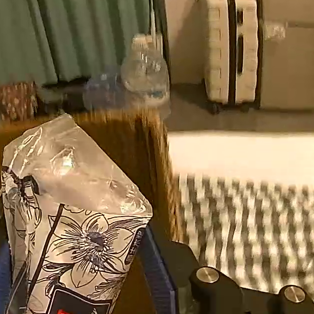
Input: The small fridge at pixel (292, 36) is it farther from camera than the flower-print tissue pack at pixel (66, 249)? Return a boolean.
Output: true
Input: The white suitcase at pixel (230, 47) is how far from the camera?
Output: 4.8 ft
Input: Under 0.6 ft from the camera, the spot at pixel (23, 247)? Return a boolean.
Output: true
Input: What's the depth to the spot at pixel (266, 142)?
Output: 1.5 ft
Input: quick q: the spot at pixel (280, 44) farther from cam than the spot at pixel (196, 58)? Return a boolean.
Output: false
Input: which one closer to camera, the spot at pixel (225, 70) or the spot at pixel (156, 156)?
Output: the spot at pixel (156, 156)
